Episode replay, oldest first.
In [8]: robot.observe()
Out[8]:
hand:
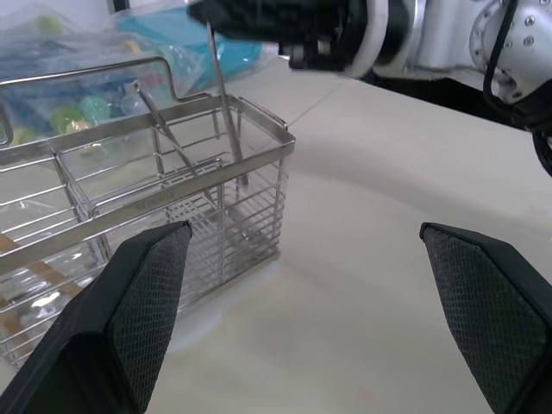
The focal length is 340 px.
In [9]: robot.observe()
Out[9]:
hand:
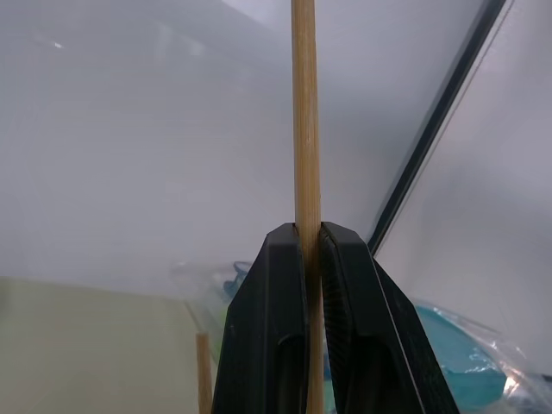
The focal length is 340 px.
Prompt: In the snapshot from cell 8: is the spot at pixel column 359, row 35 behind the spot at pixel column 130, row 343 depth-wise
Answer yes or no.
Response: Yes.

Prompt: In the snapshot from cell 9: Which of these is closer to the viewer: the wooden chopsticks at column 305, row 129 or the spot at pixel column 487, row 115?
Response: The wooden chopsticks at column 305, row 129.

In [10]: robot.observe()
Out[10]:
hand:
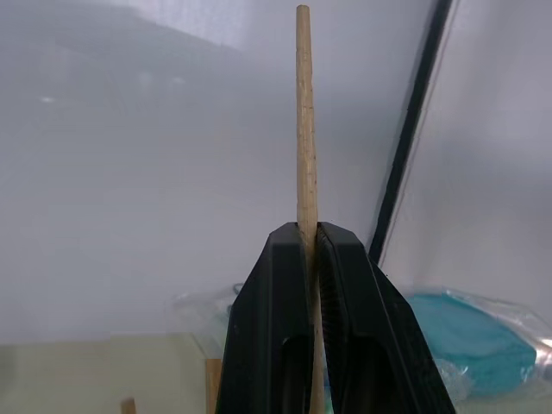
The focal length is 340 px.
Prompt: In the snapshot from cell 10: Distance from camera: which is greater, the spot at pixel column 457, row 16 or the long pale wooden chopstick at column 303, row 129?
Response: The spot at pixel column 457, row 16.

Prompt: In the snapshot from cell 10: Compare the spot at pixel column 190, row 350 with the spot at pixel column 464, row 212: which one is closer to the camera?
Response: The spot at pixel column 190, row 350.

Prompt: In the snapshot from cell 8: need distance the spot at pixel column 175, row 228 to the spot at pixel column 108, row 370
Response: 4.1 cm.

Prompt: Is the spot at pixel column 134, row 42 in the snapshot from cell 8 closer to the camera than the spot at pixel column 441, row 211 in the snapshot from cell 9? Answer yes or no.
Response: Yes.

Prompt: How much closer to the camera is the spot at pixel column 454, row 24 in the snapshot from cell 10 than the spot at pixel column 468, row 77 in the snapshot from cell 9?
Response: 10.0 cm.

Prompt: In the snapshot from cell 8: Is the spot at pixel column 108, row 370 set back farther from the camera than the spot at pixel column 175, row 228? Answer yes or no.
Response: No.

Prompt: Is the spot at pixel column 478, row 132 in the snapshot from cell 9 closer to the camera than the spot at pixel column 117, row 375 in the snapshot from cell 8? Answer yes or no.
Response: No.

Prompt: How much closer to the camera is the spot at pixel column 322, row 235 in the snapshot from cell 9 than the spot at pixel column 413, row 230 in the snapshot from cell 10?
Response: 71.4 cm.

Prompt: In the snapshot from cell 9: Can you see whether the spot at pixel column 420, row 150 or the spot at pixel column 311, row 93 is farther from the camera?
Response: The spot at pixel column 420, row 150.

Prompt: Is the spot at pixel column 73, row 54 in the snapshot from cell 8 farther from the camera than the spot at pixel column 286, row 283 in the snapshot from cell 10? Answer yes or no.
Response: Yes.

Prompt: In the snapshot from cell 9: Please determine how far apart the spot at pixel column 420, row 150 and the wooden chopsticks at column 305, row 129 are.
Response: 77.3 cm.

